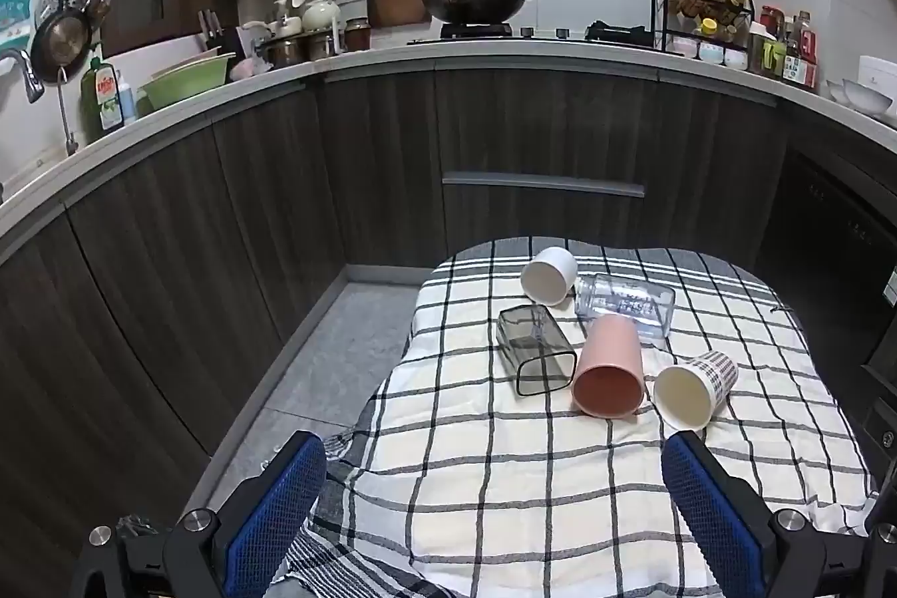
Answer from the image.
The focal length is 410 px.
**Question:** Would the patterned paper cup at (695, 386) sit on the right once the photo is rotated through 180 degrees?
**Answer:** no

**Question:** If the patterned paper cup at (695, 386) were slid sideways to the nearer side edge of the photo, which edge would it reach, left or right?
**Answer:** right

**Question:** Which way should the camera pan to bring the pink cup at (608, 368) to the middle of the frame: left or right?
**Answer:** right

**Question:** If a second camera were placed far out along the first camera's view direction, facing back at it, which object would it see as more distant, the white cup at (550, 275) or the patterned paper cup at (695, 386)?
**Answer:** the patterned paper cup

